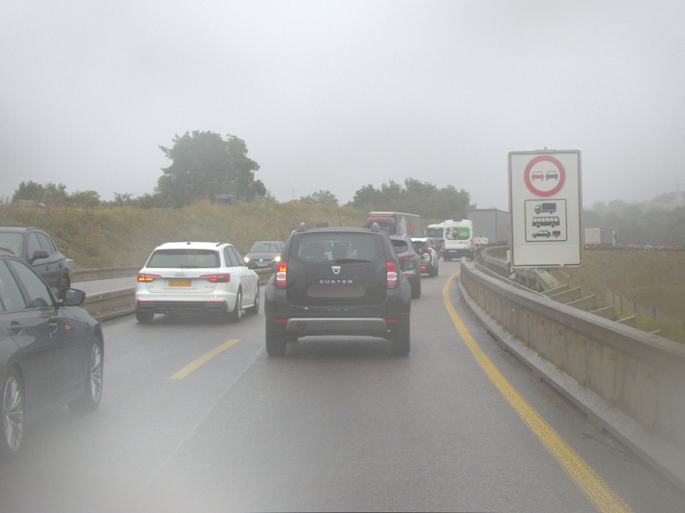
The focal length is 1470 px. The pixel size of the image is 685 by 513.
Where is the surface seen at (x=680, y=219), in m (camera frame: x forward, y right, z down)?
(24.83, 5.74, -0.63)

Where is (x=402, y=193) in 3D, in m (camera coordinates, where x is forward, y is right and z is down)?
(25.44, 1.04, -1.08)

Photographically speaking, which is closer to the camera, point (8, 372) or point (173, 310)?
point (8, 372)

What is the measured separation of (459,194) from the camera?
83.3 feet

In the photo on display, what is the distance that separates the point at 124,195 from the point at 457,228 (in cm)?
572

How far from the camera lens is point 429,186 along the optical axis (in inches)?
999

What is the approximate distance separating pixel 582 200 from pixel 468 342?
3.13m

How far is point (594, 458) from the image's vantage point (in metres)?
24.9

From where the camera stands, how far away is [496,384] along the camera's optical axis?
25.2 metres

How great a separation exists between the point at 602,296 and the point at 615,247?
2.81 feet

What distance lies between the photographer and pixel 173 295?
2448 centimetres

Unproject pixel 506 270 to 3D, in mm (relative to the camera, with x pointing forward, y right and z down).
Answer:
(25294, 2828, 239)

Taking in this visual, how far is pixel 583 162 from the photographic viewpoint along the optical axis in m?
25.1

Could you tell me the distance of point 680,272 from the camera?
2484 cm

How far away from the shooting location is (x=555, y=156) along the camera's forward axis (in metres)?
25.2

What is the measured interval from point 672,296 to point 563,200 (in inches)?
96.5

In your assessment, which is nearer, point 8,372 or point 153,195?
point 8,372

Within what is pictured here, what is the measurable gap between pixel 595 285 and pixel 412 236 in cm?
325

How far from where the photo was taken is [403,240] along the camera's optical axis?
25.4m

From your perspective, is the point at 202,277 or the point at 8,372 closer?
the point at 8,372

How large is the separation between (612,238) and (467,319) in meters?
2.83
